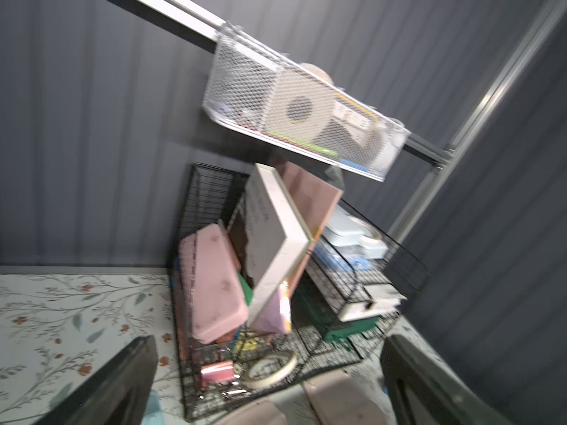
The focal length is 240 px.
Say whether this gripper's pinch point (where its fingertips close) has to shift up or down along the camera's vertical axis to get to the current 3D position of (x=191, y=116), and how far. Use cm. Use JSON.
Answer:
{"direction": "up", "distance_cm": 21.5}

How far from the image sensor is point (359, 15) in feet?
1.509

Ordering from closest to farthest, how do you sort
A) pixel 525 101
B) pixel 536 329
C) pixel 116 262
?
1. pixel 116 262
2. pixel 536 329
3. pixel 525 101

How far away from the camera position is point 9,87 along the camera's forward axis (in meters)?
0.302

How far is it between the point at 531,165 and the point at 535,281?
27.1 cm

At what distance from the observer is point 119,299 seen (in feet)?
1.391

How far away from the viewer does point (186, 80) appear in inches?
15.47

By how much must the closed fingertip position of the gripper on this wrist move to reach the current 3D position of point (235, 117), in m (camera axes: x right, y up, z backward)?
(-0.063, 0.179, -0.245)

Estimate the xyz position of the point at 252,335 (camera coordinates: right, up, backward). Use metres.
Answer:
(-0.058, -0.211, -0.434)

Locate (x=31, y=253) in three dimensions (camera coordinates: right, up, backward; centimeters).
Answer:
(-47.4, -7.2, -41.0)

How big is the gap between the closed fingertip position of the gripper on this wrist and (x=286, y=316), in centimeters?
31.6

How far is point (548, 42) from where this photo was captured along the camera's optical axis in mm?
665

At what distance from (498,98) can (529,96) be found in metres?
0.062

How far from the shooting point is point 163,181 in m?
0.457

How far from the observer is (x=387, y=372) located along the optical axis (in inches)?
3.77

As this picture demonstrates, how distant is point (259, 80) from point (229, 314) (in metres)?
0.319

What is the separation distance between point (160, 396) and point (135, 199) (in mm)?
319

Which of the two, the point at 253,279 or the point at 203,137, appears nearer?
the point at 253,279

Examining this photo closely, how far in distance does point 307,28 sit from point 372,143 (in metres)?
0.231

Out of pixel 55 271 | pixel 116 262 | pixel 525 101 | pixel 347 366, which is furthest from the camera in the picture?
pixel 525 101

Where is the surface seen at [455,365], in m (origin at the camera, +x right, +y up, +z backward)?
(0.495, -0.416, -0.733)

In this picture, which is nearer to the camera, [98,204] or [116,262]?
[98,204]

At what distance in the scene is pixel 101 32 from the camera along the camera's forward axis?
31.9 cm

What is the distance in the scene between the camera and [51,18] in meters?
0.291

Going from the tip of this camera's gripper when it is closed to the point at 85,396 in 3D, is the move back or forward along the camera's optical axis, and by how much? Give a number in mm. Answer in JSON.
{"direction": "back", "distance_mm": 35}

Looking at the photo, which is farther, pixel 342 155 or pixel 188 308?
pixel 342 155

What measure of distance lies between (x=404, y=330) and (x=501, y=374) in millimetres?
231
